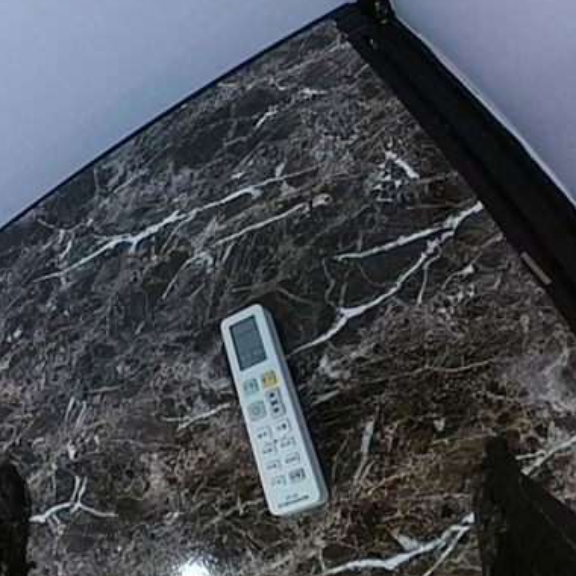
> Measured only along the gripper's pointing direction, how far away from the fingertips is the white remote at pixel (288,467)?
149 millimeters.
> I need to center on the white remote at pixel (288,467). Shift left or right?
Right.
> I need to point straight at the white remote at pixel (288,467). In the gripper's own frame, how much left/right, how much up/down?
Right by 24 millimeters and down by 176 millimeters.
